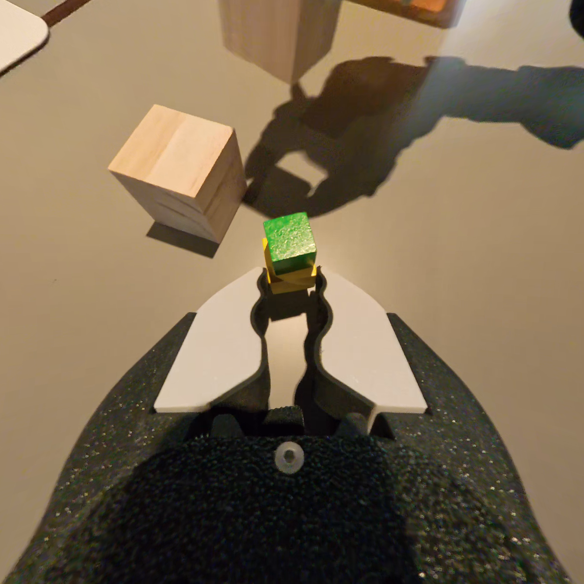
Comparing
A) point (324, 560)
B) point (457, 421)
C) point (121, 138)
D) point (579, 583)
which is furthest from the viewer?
point (121, 138)

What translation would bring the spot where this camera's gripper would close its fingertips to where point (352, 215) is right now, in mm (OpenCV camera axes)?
(46, -47, 40)

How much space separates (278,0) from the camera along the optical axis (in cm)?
8.8

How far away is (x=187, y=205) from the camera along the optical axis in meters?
0.14

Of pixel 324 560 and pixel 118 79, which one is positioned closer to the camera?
pixel 324 560

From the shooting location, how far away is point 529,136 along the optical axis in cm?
21.2

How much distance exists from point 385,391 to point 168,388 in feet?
0.20

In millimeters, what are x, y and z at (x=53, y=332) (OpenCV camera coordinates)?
(-147, 25, 151)

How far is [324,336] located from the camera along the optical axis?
0.278ft

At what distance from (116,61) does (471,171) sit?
0.33 metres

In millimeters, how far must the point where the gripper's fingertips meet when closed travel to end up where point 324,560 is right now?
118

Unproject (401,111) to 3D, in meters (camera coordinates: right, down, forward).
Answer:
(0.097, -0.160, 0.216)

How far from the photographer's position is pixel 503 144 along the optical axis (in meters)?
0.21

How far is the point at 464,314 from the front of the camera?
163mm

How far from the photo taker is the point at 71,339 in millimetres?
150

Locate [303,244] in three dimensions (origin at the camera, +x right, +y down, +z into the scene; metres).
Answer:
(0.005, -0.021, 0.105)

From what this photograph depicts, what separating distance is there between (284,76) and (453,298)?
162 mm

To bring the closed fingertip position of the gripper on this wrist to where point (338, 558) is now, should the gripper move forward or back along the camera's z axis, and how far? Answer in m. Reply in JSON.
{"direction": "back", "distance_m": 0.106}

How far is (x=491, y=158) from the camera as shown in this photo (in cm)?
20.4

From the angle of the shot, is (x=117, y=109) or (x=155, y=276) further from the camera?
(x=117, y=109)

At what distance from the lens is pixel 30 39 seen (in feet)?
0.73

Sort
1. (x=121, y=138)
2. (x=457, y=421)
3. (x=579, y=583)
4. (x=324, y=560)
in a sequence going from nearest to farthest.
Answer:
(x=324, y=560) → (x=457, y=421) → (x=579, y=583) → (x=121, y=138)

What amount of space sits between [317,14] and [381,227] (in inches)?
4.68

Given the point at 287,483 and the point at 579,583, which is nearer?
the point at 287,483

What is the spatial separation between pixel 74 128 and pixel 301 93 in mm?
191

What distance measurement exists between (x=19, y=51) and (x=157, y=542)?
379 millimetres

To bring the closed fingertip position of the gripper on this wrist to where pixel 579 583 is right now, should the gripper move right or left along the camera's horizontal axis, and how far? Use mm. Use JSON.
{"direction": "right", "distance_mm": 145}
